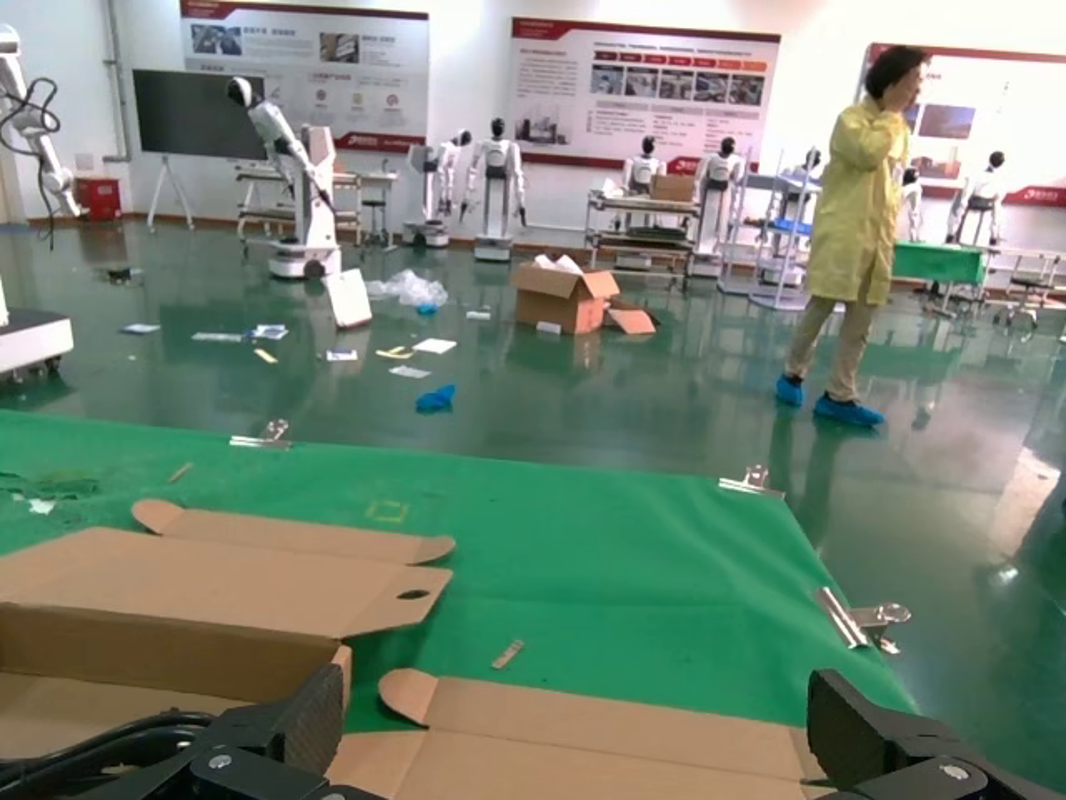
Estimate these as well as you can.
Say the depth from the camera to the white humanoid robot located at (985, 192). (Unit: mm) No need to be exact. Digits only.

5428

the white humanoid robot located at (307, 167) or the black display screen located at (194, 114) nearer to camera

white humanoid robot

